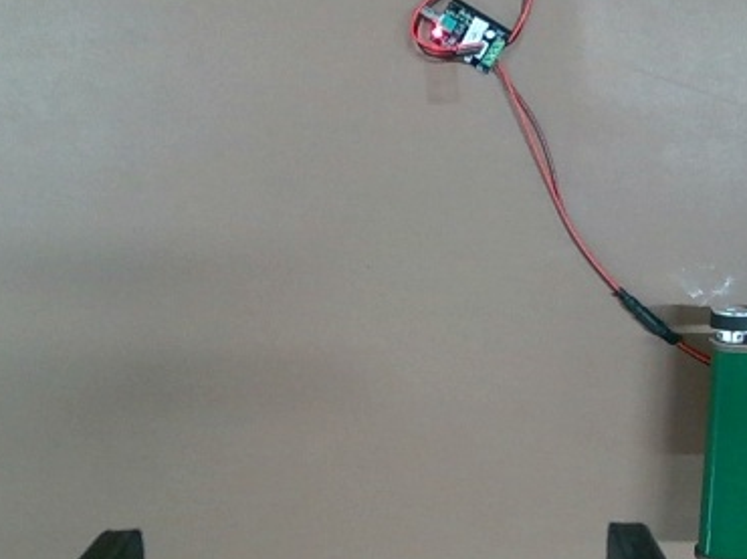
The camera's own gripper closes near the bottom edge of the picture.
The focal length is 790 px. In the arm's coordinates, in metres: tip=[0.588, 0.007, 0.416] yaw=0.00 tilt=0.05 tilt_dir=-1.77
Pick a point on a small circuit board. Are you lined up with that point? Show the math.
Small circuit board: at (461, 27)
Where the gripper would land: (422, 254)
Gap right in the image ≈ 0.031 m
Gap up in the image ≈ 0.163 m
Image right, in the arm's axes = (cos(yaw), sin(yaw)) = (cos(0.00), sin(0.00)) = (1.000, 0.000)
Image up, in the arm's axes = (-sin(yaw), cos(yaw)) = (0.000, 1.000)
Move = gap right × image right + gap up × image up = 0.031 × (1.000, 0.000) + 0.163 × (0.000, 1.000) = (0.031, 0.163) m
New position = tip + move = (0.588, 0.007) + (0.031, 0.163) = (0.619, 0.170) m
Length of the move = √(0.031² + 0.163²) = 0.166 m
Lined up (within 0.02 m)? 0.166 ≥ 0.02, so no
